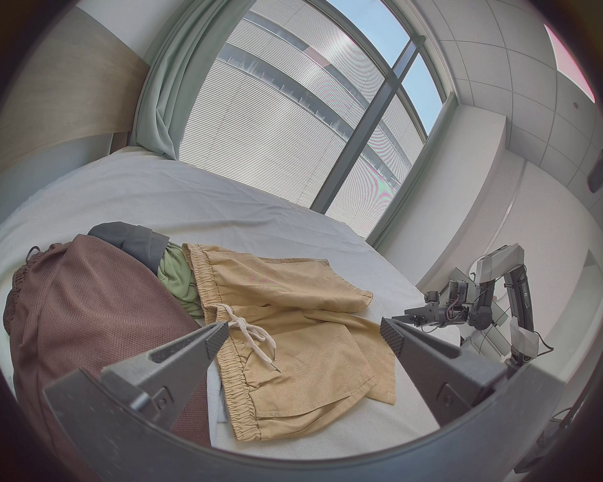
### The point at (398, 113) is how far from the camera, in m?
Roughly 1.348 meters.

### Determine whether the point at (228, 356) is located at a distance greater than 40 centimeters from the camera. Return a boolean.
False

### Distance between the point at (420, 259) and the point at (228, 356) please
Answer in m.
Close to 2.222 meters.

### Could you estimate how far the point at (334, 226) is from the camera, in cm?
Close to 133.6 centimeters.

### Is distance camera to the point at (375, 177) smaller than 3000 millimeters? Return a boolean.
True

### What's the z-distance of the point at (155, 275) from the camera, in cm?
I'd say 18.5 centimeters.

